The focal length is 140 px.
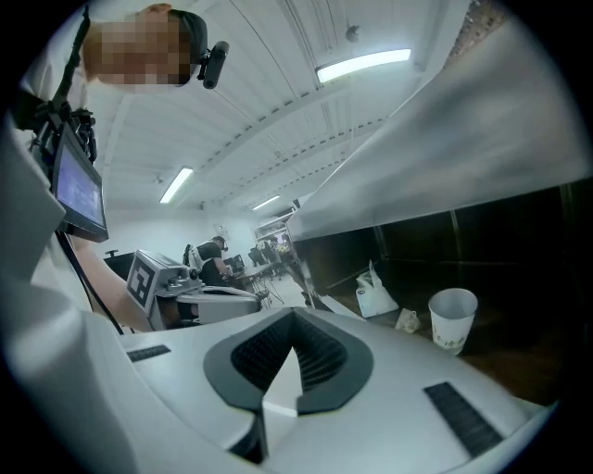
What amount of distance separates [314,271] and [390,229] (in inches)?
15.62

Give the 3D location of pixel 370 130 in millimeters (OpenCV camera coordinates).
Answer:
(1590, -2257, 2370)

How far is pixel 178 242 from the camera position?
275.3 cm

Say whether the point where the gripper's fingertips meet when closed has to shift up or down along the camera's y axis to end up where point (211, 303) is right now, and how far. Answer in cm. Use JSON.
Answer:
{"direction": "down", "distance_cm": 2.6}

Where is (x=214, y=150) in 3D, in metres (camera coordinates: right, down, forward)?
(-1.381, -1.456, 1.957)

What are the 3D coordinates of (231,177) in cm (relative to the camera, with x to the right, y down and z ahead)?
(-149.1, -135.8, 291.5)

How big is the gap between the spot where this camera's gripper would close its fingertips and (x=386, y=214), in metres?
0.118

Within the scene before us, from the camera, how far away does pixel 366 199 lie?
13.4cm

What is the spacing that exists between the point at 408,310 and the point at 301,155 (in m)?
3.395

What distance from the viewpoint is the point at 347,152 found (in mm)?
3258

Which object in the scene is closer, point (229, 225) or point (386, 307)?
point (386, 307)

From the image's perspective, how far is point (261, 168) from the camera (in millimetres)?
3076

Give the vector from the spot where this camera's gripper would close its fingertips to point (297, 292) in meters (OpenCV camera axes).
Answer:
(0.043, 0.995, 2.398)

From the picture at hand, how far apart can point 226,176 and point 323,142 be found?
2.293 metres

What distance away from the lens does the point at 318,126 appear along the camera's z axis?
2158mm

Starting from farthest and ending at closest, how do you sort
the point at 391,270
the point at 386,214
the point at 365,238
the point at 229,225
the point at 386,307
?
the point at 229,225 > the point at 365,238 > the point at 391,270 > the point at 386,307 > the point at 386,214

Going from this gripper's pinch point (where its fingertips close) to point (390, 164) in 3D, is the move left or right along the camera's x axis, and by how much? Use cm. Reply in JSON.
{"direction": "right", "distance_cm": 8.4}

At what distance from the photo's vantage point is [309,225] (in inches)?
12.13

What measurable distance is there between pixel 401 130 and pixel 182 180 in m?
2.680

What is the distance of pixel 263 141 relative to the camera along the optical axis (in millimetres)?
2164

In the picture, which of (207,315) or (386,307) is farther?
(386,307)

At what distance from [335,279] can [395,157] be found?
0.525m

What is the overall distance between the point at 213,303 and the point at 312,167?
4.026 m

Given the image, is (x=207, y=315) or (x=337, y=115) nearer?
(x=207, y=315)

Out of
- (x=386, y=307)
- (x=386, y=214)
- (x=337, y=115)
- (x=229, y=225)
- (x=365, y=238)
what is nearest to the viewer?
(x=386, y=214)

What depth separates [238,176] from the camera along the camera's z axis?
3014 mm

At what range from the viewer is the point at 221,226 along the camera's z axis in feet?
12.251
